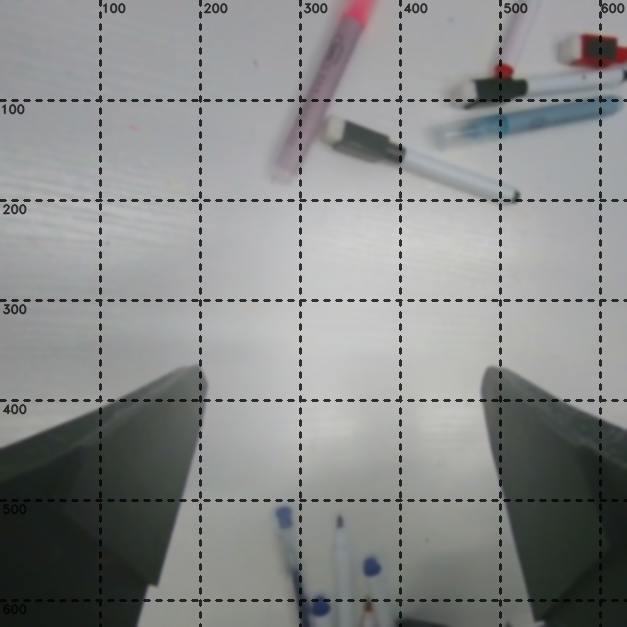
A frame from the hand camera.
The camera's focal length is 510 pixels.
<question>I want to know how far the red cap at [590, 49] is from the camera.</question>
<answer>approx. 274 millimetres</answer>
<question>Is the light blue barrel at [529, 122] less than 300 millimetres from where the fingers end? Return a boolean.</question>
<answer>true</answer>
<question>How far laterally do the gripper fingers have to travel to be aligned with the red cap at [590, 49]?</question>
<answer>right 130 millimetres</answer>
